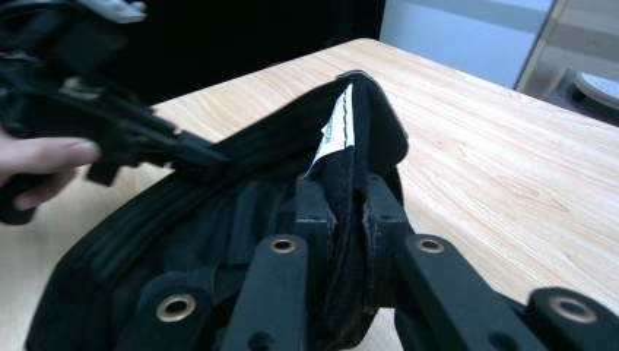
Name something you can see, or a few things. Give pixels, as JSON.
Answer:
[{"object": "white label", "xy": [333, 132]}]

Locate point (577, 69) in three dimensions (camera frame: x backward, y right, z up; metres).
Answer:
(-1.149, 0.979, 0.385)

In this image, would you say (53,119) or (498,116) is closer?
(53,119)

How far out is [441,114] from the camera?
39.2 cm

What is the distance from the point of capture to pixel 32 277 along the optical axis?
0.230 metres

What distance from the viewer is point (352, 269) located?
3.25 inches

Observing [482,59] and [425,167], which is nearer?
[425,167]

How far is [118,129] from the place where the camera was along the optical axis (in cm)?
18.1

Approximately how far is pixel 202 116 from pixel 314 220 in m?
0.348

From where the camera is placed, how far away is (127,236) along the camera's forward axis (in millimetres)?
213

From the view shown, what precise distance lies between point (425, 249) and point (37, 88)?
0.647 feet

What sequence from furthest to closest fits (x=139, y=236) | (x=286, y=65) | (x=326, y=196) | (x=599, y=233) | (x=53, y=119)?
(x=286, y=65), (x=599, y=233), (x=139, y=236), (x=53, y=119), (x=326, y=196)

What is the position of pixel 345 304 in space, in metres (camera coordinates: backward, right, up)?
(-0.081, 0.009, -0.033)

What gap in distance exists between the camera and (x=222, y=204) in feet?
0.772

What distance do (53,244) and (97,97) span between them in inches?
5.62

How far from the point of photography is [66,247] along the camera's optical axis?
24.9 centimetres

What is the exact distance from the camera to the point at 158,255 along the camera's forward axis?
8.33 inches

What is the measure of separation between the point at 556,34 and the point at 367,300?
1.478 metres
